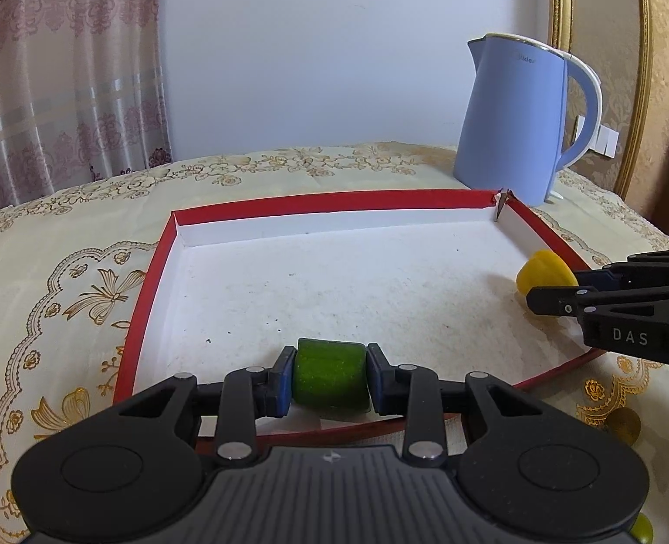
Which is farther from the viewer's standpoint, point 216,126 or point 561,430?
point 216,126

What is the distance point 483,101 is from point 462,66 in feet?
2.004

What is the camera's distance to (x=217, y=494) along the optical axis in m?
0.045

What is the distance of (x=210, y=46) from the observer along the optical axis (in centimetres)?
83.3

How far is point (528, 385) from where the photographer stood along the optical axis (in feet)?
0.495

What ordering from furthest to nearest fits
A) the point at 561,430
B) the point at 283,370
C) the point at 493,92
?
the point at 493,92 → the point at 283,370 → the point at 561,430

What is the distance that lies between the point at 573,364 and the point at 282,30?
3.497 ft

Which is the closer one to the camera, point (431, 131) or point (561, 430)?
point (561, 430)

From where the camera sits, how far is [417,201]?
0.942 feet

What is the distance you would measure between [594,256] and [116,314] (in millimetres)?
469

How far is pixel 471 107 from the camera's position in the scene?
0.386 m

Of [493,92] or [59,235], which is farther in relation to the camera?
[493,92]

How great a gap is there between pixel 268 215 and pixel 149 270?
112 millimetres

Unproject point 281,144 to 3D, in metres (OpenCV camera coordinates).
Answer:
(-0.178, -0.427, 1.030)

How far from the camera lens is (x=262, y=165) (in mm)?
430

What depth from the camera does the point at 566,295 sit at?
16.3 cm

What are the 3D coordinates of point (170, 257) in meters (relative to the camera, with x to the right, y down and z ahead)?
(-0.122, -0.011, 0.222)

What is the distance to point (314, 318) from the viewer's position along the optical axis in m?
0.202

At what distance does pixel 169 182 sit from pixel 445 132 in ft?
2.841

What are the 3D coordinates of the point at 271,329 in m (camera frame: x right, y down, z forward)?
(-0.038, 0.034, 0.193)

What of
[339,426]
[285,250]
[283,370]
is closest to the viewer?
[283,370]

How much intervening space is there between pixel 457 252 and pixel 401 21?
858mm

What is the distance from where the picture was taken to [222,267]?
238 millimetres
